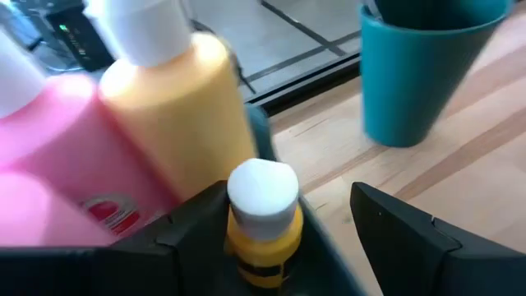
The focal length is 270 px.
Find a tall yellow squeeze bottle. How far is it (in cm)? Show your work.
Position in the image: (170, 97)
Opposite edges: (108, 109), (232, 70)
Size in the image = √((232 - 108)² + (109 - 70)²) = 130 px
Real size ≈ 4.4 cm
Distance from the camera = focal length · real size / size in the image = 270 · 4.4 / 130 = 9.1 cm
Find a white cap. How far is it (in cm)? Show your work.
Position in the image: (264, 184)
Opposite edges: (263, 159), (263, 240)
Size in the image = 240 - 159 = 81 px
Real size ≈ 3.1 cm
Distance from the camera = focal length · real size / size in the image = 270 · 3.1 / 81 = 10.3 cm
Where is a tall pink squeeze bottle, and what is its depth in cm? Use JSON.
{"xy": [64, 144], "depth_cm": 8.2}
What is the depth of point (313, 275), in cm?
16.3
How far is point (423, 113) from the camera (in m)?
0.19
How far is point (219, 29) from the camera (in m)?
2.46
